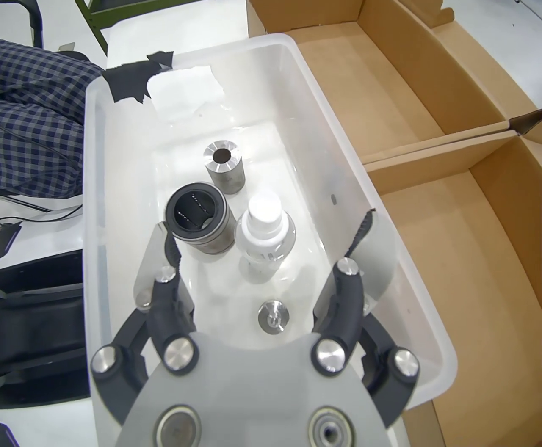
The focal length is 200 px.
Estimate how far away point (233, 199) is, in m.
0.237
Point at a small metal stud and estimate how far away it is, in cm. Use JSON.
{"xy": [274, 316], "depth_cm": 15.4}
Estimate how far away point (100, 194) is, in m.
0.153
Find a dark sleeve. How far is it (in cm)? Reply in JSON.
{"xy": [198, 222], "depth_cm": 21.1}
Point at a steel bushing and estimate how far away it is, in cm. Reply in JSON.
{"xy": [222, 166], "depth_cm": 19.3}
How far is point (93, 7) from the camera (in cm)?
62.2
